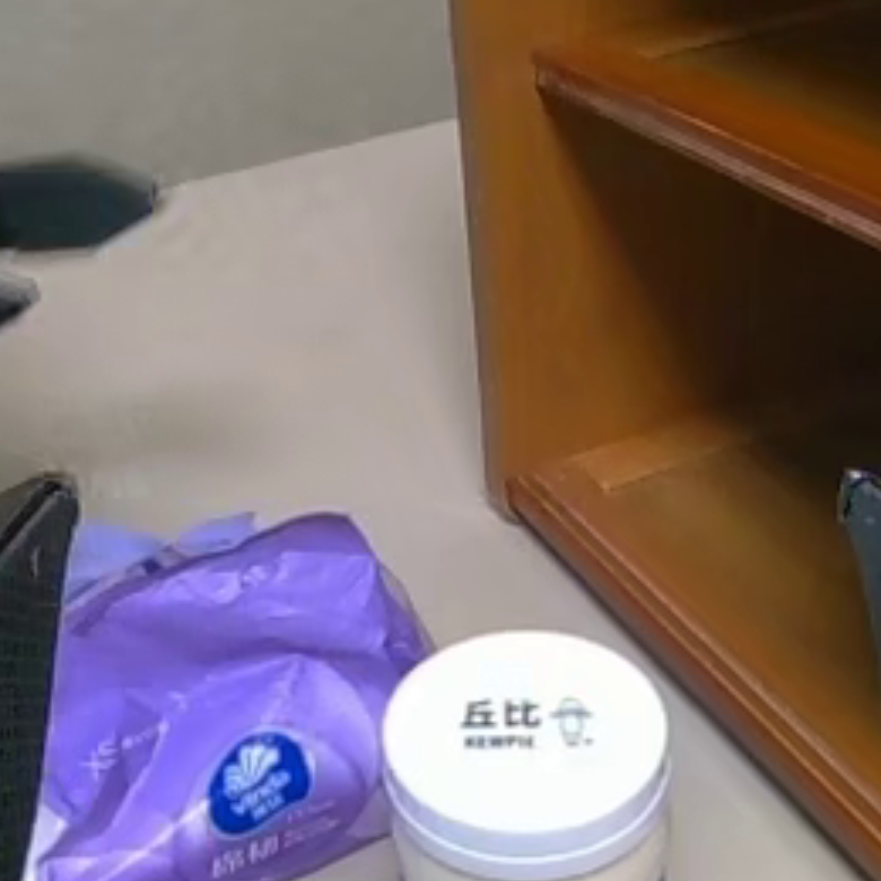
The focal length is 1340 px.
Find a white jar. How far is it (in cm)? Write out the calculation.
Position in the image: (523, 733)
Opposite edges: (401, 864), (665, 864)
Size in the image = 665 - 401 = 264 px
Actual size: about 4.6 cm
Depth = focal length * actual size / size in the image = 1340 * 4.6 / 264 = 23.3 cm
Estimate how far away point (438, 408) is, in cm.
47.6
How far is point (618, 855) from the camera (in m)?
0.223
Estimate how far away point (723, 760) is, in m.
0.325
